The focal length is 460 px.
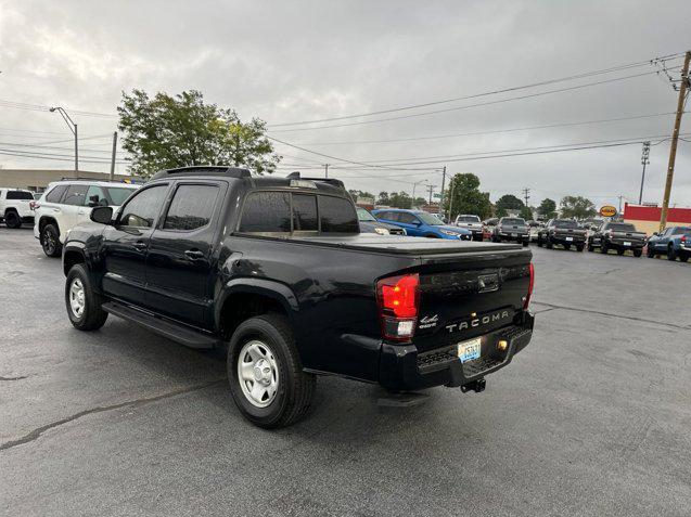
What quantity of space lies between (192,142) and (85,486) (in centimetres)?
3508

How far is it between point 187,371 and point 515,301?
3.10 m

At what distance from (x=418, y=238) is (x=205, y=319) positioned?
6.45 ft

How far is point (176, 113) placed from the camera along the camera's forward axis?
110 feet

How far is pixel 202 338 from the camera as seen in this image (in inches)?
152

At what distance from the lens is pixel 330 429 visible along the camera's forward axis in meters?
3.43

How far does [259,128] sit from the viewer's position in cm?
3812

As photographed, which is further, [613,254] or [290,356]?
[613,254]

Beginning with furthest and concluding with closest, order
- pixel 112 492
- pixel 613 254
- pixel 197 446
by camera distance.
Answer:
pixel 613 254, pixel 197 446, pixel 112 492

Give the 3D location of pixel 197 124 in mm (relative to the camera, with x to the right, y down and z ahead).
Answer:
(-10864, -9905, 34244)

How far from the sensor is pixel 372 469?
9.59 feet

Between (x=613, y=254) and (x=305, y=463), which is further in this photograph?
(x=613, y=254)

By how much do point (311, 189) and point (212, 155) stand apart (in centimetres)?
3375

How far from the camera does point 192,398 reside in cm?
388

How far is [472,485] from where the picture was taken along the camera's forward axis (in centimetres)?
280

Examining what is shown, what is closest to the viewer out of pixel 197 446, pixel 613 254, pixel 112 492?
pixel 112 492

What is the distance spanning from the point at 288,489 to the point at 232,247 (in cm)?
180

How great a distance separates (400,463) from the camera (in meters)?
3.02

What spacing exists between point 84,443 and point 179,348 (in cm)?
214

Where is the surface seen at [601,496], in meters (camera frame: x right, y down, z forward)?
(1.52, 1.41, 2.75)

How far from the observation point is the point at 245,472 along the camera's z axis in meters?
2.83

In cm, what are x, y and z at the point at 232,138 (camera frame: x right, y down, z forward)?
(-886, -946, 3652)

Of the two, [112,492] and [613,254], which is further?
[613,254]
